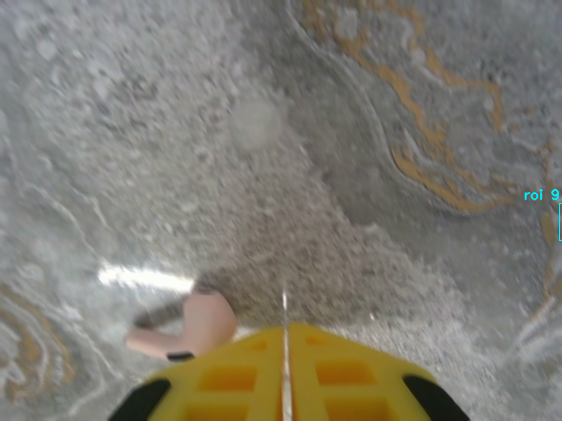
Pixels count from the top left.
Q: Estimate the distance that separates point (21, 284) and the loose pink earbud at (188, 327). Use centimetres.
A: roughly 4.8 cm
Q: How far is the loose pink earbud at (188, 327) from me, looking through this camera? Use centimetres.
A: roughly 9.1 cm
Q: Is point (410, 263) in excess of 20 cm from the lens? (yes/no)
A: no
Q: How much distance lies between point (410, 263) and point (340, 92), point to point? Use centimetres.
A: roughly 4.9 cm
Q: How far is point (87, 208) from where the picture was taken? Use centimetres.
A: roughly 8.7 cm
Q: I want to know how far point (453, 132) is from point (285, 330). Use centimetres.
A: roughly 6.4 cm
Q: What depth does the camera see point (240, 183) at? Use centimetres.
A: roughly 8.5 cm
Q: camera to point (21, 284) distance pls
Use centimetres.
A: roughly 9.4 cm
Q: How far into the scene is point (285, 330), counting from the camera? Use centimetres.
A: roughly 8.8 cm
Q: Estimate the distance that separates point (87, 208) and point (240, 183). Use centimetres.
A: roughly 4.0 cm
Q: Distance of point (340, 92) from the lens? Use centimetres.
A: roughly 7.8 cm
